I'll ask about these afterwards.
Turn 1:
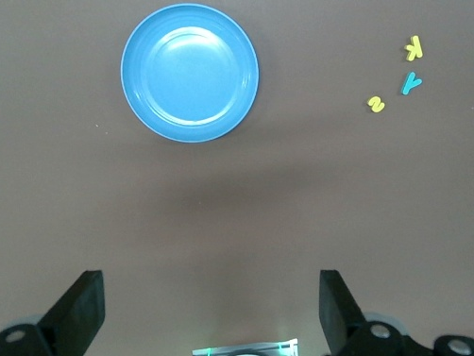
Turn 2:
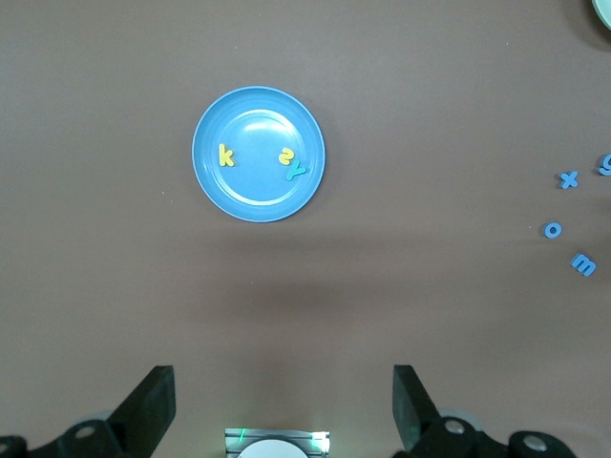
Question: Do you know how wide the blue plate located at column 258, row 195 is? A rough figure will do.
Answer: 8 inches

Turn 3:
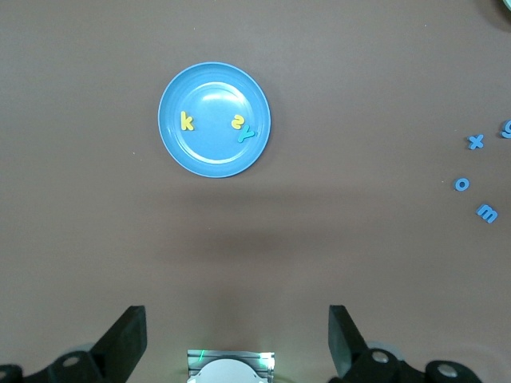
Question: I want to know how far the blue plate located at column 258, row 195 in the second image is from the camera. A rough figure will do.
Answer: 23 inches

